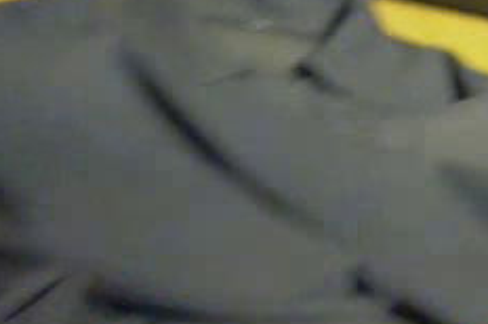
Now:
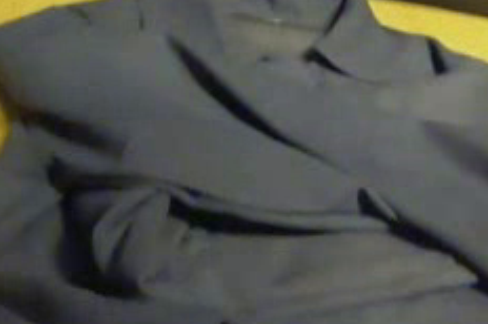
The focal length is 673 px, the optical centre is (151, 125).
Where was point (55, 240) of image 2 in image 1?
out of view
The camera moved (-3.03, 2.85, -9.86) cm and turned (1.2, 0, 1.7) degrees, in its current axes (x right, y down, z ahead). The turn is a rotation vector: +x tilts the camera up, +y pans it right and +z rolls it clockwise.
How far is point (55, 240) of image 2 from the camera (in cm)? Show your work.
Same point in image 1: out of view, so can't triangulate
Estimated depth: about 33.4 cm
